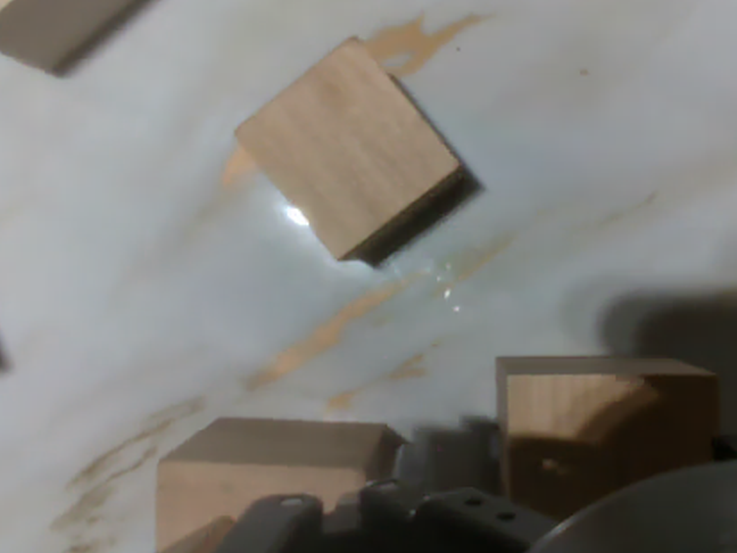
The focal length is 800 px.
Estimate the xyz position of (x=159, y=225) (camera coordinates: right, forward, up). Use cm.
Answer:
(-7.5, 29.8, 1.8)

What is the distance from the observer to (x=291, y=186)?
0.24 m

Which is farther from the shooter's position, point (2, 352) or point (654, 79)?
point (2, 352)

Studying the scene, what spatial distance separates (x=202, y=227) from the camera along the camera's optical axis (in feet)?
0.97

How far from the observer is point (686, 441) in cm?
22.1

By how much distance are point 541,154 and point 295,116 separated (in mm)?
92

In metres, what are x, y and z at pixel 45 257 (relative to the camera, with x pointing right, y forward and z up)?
(-0.117, 0.303, 0.007)

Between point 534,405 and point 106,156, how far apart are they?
178 mm

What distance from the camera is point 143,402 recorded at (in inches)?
11.81

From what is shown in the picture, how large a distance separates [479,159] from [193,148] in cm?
10.3

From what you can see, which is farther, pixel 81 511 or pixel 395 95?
pixel 81 511

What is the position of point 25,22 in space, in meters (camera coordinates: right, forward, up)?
(-0.108, 0.265, 0.081)

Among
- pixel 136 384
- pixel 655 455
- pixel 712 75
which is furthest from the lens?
pixel 136 384

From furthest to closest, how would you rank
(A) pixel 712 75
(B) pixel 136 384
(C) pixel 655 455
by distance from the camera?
1. (B) pixel 136 384
2. (A) pixel 712 75
3. (C) pixel 655 455

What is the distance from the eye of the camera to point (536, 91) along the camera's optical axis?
0.922 feet

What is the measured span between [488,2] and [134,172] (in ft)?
0.46

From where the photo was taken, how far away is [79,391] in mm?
302

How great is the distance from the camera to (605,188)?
0.916 ft

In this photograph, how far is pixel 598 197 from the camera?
0.28 meters

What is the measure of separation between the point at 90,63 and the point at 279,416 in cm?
14.4

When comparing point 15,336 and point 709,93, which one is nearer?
point 709,93

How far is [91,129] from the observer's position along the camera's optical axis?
0.30 metres

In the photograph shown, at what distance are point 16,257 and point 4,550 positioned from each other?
10.7 cm
